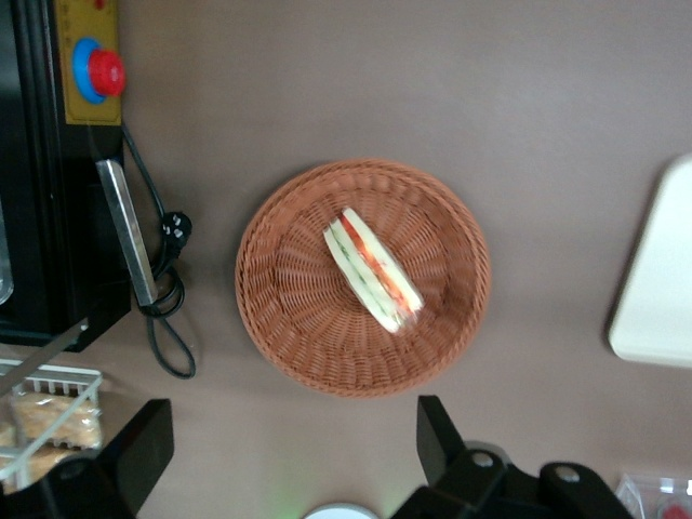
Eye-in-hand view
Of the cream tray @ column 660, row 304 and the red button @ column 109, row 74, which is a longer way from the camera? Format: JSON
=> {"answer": "cream tray"}
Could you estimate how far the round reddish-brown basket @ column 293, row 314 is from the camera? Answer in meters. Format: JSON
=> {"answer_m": 0.54}
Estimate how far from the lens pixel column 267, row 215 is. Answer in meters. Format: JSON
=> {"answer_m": 0.46}
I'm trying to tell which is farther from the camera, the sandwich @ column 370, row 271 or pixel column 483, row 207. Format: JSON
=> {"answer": "pixel column 483, row 207"}
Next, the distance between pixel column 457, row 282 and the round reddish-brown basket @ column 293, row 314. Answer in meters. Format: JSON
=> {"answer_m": 0.21}
